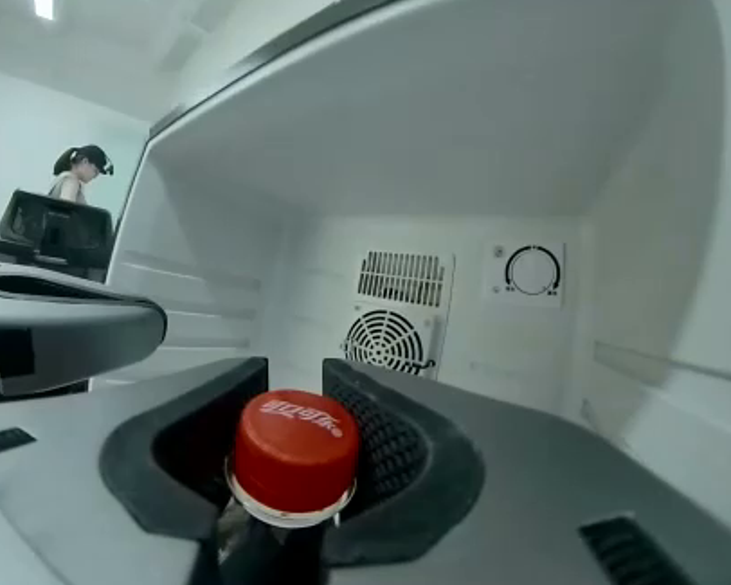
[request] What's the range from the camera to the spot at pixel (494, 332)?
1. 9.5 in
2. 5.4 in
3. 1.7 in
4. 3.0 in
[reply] 1
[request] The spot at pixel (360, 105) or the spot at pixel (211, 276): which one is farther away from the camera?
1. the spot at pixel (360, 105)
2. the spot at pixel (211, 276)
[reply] 2
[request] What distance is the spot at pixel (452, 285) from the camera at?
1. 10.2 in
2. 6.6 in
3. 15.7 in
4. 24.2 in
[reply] 1
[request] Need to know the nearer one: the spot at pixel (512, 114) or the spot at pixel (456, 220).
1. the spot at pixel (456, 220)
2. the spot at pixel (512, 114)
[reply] 2
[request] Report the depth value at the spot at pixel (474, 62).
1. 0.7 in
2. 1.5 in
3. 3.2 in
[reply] 3
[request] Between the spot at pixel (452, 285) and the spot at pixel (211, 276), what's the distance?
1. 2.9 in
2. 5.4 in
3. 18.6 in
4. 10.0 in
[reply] 4
